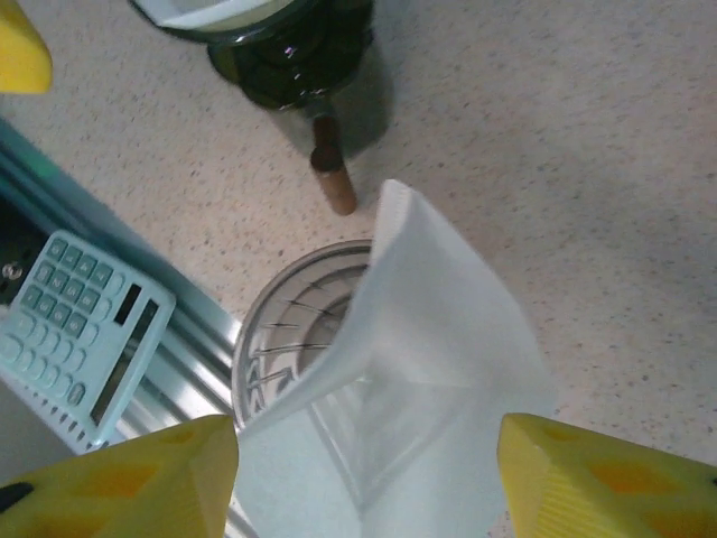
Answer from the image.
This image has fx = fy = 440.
Prompt: Depth of the spot at pixel (546, 450) from the viewer? (in centimeters) Digits only.
Response: 7.2

Prompt: Please tell me the depth of the spot at pixel (365, 22) as seen from the camera. (in centimeters) Digits only.
Response: 23.6

Prompt: How far apart, point to point, are the spot at pixel (365, 22) and the spot at pixel (426, 283)? (in centimeters) Digits only.
Response: 16.6

Prompt: how about the spot at pixel (556, 77), is it farther than 50 centimetres from the camera
Response: no

Prompt: Between the spot at pixel (400, 260) and the spot at pixel (59, 120), which is at greater depth?
Response: spot at pixel (59, 120)

Prompt: Between the spot at pixel (59, 120) and the spot at pixel (400, 260), what's the distance? (in centimeters) Digits only.
Response: 38.4

Prompt: Report the depth value at the spot at pixel (426, 283). (in centimeters) Digits only.
Response: 14.8

